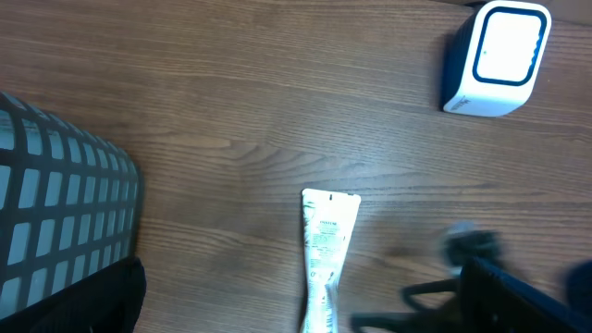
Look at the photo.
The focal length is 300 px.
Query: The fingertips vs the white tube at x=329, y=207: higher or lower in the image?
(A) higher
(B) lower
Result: (B) lower
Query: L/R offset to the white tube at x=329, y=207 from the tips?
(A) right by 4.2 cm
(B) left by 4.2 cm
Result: (A) right by 4.2 cm
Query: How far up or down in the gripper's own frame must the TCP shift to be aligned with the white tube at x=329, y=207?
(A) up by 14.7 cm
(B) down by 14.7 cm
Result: (B) down by 14.7 cm
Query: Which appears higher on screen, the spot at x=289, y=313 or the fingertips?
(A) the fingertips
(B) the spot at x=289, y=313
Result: (A) the fingertips
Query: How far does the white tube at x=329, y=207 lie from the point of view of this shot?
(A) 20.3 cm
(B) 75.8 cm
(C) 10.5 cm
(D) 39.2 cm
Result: (D) 39.2 cm
